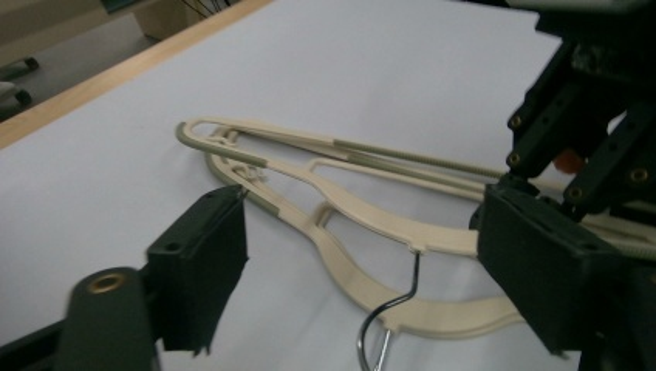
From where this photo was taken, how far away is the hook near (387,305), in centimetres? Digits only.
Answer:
20.5
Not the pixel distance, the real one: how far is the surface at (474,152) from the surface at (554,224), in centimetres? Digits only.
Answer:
23.8
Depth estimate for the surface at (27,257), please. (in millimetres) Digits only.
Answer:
247
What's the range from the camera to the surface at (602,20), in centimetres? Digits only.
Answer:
14.5
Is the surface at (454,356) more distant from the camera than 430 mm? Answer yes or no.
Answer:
no
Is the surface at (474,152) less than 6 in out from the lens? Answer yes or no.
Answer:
no
